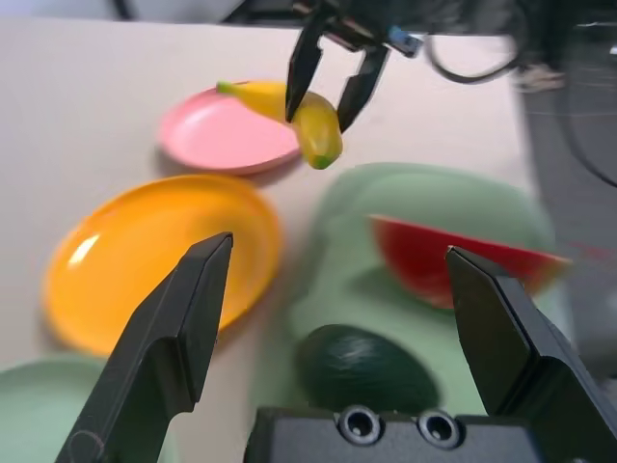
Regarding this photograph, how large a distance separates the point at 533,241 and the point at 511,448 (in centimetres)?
33.9

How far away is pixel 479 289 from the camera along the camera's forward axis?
0.102 metres

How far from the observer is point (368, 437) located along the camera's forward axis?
58mm

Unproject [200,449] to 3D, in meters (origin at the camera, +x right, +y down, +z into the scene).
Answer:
(-0.071, 0.143, 0.250)

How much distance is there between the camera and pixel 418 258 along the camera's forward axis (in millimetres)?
281

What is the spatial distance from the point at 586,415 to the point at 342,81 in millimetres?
576

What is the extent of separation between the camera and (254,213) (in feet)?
1.270

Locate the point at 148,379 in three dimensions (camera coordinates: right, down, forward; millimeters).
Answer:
(-32, 29, 76)

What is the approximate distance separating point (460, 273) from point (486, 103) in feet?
1.575

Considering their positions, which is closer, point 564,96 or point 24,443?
point 24,443

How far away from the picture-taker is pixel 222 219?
0.390m

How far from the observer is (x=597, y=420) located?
0.220 feet

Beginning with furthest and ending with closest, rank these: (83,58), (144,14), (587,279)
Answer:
1. (144,14)
2. (587,279)
3. (83,58)

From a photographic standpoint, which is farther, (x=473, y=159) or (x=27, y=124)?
(x=27, y=124)

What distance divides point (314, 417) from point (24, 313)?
1.208 ft

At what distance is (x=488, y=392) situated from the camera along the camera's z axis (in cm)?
9.5

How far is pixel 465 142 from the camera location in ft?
1.507

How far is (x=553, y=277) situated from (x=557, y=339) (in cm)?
20.3

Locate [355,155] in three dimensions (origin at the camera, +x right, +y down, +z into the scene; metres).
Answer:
(0.057, -0.093, 0.458)

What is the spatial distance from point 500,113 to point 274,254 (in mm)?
366

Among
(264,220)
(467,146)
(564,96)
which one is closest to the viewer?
(264,220)

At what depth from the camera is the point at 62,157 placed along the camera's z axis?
0.494 m

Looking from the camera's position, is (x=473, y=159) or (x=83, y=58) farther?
(x=83, y=58)
